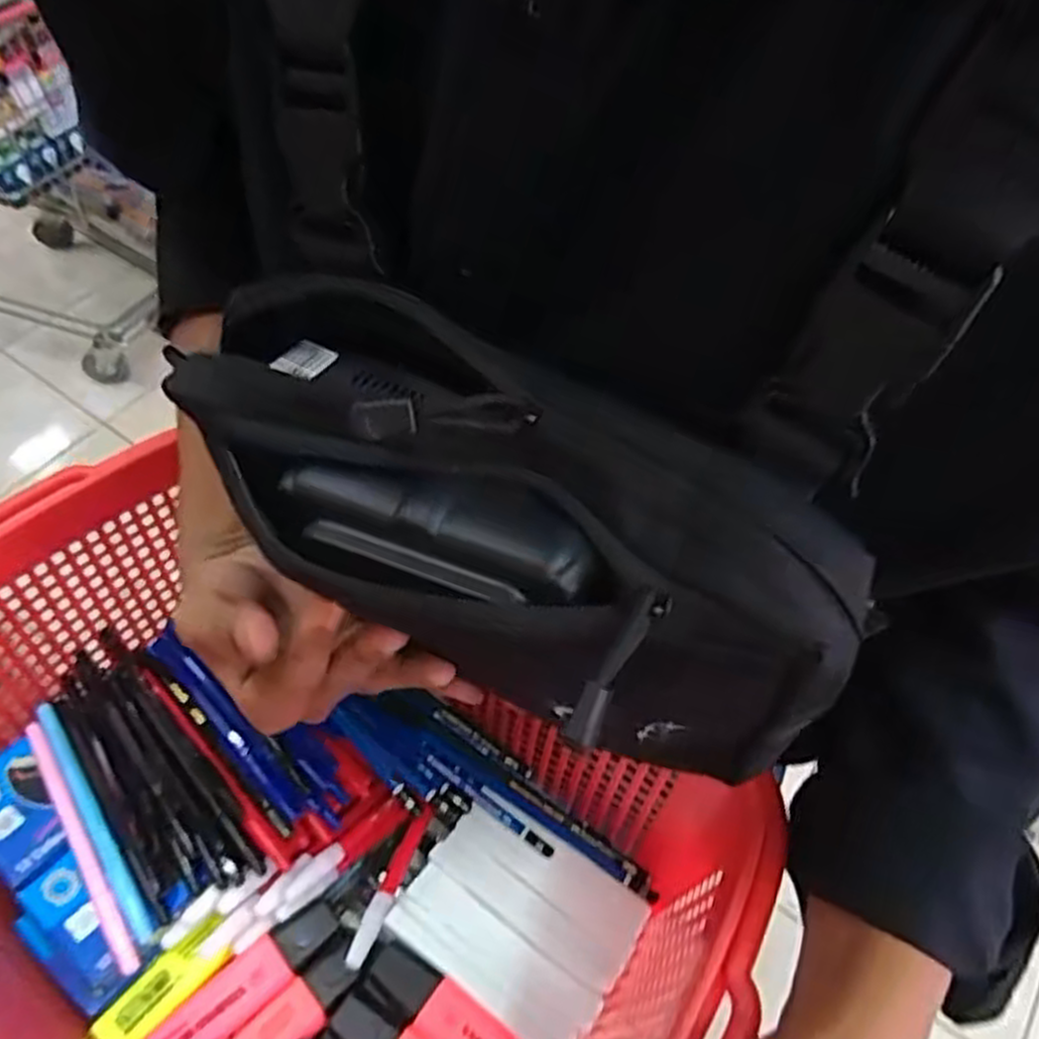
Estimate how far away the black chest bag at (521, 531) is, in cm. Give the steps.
Edges: (170, 358), (839, 692)
Actual size across the line of sight ≈ 24.3 cm
Size in pixels = √((839 − 170)² + (692 − 358)²) = 748 px
Focal length ≈ 790 px
Distance from the camera = focal length × actual size / size in pixels = 790 × 24.3 / 748 = 25.7 cm
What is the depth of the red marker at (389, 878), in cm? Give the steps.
Edges: (428, 805), (350, 969)
Actual size across the line of sight ≈ 9.6 cm
Size in pixels = √((428 − 350)² + (969 − 805)²) = 182 px
Distance from the camera = focal length × actual size / size in pixels = 790 × 9.6 / 182 = 41.7 cm
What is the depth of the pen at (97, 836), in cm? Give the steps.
Edges: (39, 707), (152, 944)
Actual size across the line of sight ≈ 13.7 cm
Size in pixels = √((152 − 39)² + (944 − 707)²) = 263 px
Distance from the camera = focal length × actual size / size in pixels = 790 × 13.7 / 263 = 41.2 cm
